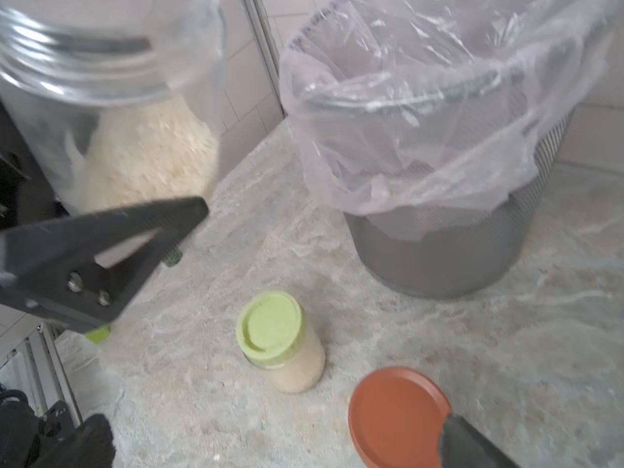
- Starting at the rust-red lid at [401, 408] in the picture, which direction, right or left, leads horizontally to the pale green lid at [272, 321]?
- left
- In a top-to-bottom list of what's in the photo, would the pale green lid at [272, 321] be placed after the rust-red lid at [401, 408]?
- no
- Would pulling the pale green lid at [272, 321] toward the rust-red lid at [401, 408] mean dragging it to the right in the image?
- yes
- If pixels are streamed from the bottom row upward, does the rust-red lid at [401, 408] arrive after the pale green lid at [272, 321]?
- no
